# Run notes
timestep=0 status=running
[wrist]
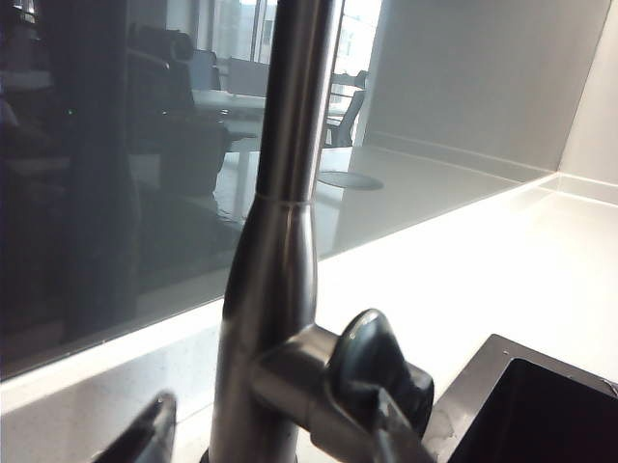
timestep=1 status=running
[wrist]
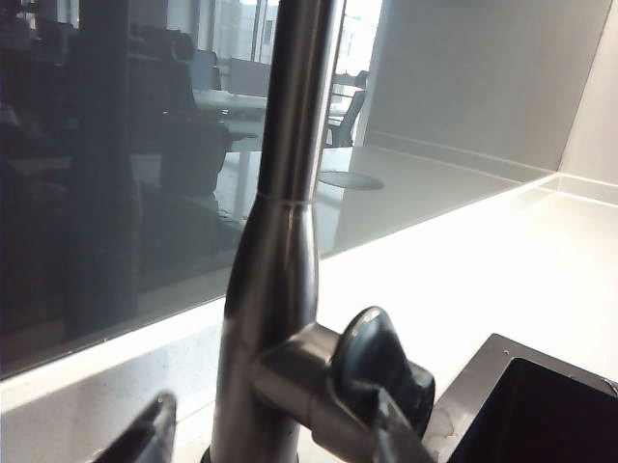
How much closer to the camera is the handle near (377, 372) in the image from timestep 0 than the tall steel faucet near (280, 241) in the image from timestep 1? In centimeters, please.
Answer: 2.9
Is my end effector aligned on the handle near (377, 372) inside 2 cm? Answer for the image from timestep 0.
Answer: Nope.
